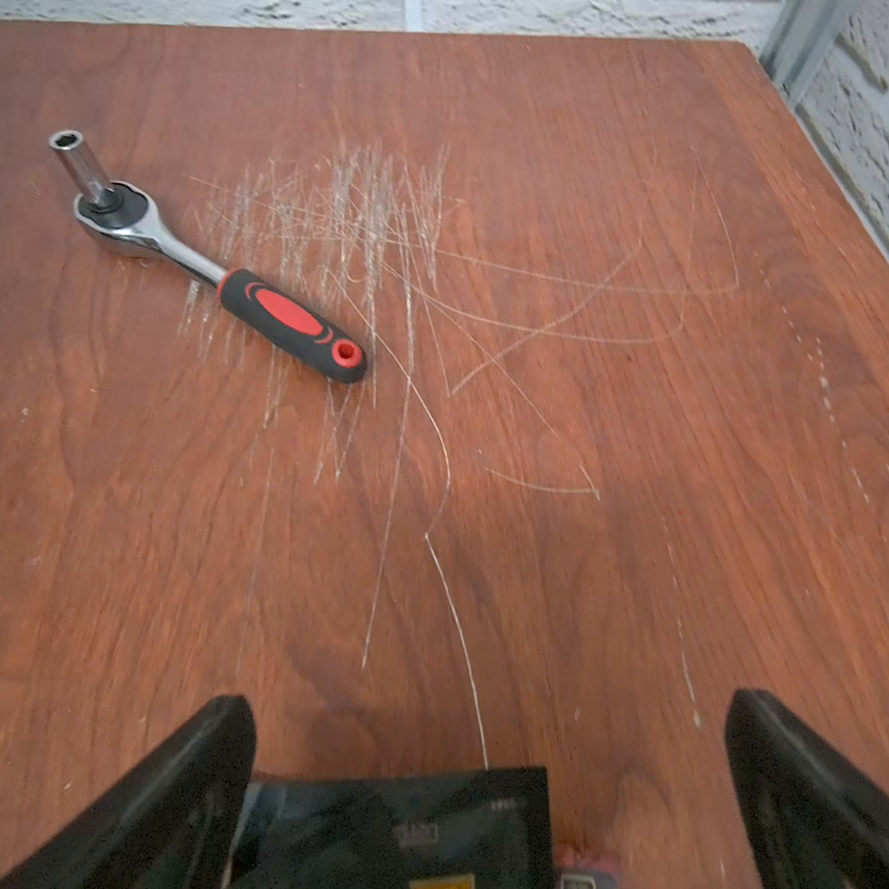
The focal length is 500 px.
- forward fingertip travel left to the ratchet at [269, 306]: 121 mm.
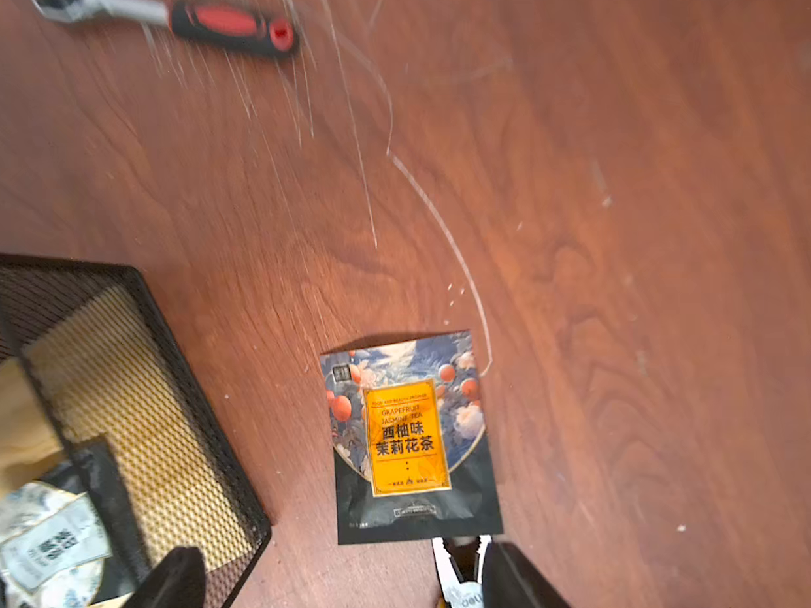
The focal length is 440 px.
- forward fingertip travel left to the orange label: 105 mm.
